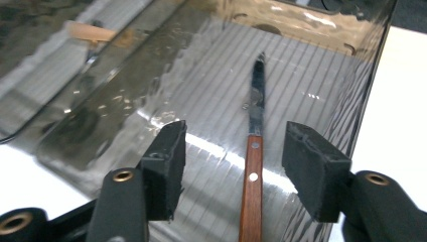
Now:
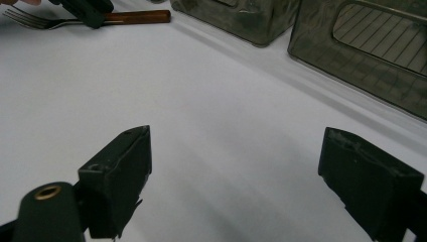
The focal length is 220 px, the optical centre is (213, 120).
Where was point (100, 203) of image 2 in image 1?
on the gripper
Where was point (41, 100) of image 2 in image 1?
out of view
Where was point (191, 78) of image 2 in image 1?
out of view
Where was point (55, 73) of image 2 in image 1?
out of view
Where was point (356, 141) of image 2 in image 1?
on the gripper
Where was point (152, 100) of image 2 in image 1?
out of view
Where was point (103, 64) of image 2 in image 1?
out of view
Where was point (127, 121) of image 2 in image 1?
out of view
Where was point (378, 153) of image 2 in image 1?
on the gripper
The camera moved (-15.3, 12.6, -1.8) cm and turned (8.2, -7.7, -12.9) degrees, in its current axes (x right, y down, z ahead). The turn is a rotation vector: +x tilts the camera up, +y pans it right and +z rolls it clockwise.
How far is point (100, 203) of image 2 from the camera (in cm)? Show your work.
In image 1: it moves with the camera, so can't triangulate
Depth ≈ 6.3 cm
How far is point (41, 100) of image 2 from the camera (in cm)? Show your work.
In image 1: out of view, so can't triangulate
Depth ≈ 19.9 cm
